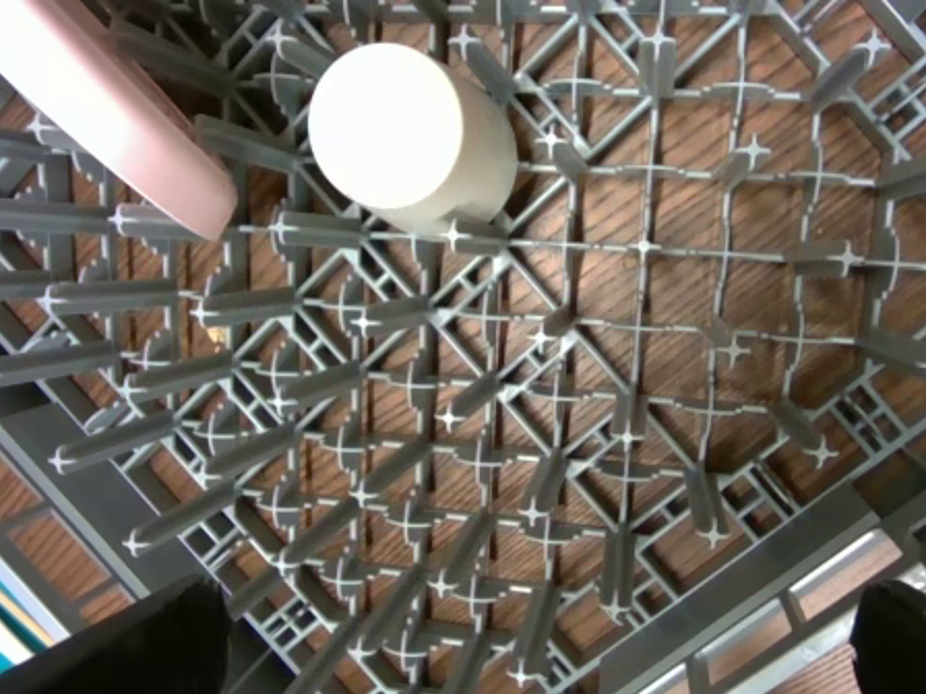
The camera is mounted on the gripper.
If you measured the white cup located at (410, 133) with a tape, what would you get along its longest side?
93 mm
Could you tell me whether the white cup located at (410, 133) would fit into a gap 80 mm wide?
yes
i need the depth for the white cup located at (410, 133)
238 mm
